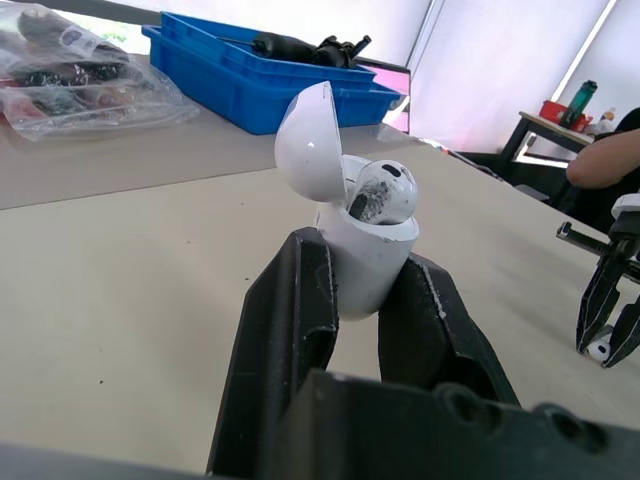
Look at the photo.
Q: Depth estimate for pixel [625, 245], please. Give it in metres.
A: 0.274 m
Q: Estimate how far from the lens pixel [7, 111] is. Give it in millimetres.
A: 294 mm
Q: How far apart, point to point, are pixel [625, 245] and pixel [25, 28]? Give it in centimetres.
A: 53.1 cm
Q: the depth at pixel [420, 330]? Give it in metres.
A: 0.070 m
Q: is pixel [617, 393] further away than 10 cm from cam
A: yes
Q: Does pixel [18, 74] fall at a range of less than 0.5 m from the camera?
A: yes
